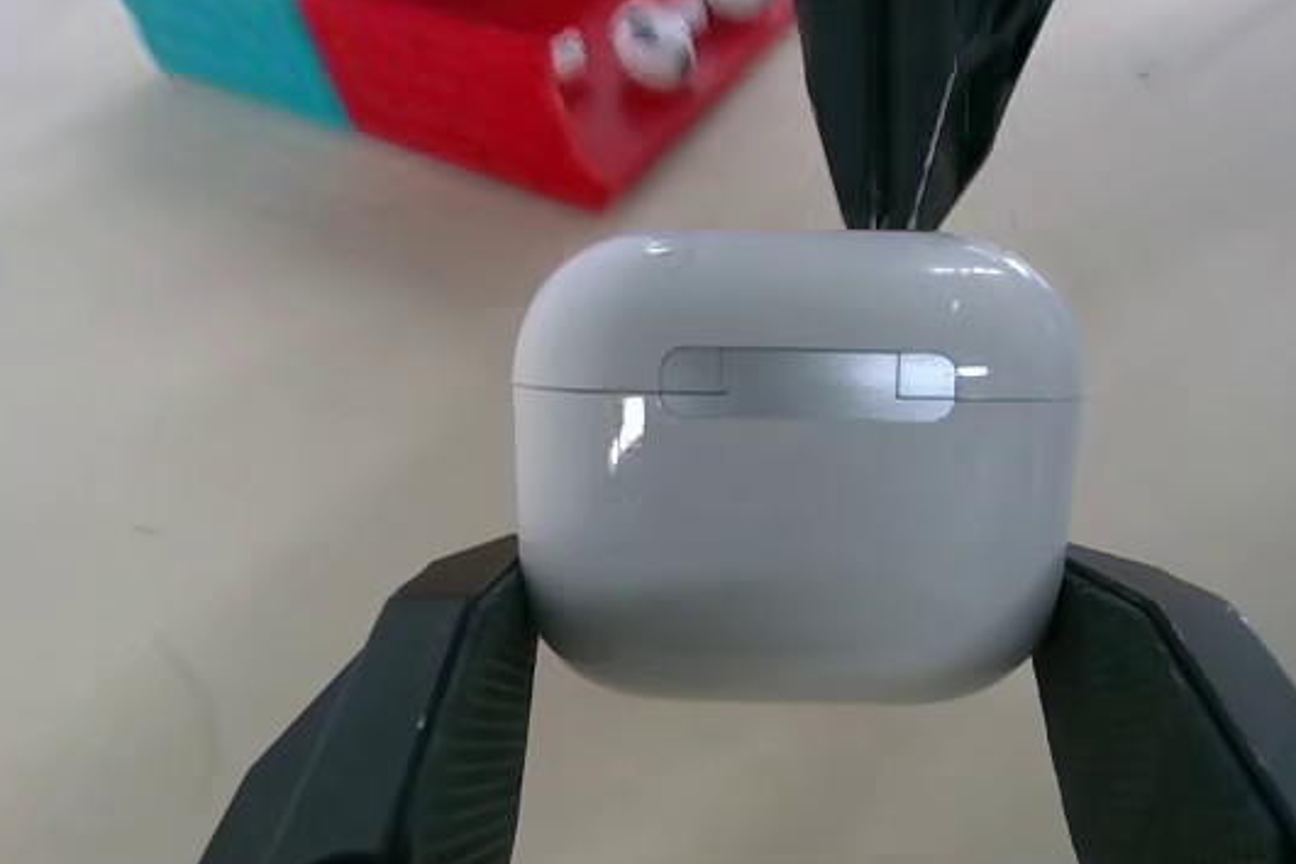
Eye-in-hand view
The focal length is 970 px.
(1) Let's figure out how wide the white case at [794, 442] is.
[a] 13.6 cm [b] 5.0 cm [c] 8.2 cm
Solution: b
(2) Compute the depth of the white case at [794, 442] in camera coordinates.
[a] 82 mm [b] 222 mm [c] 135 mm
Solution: a
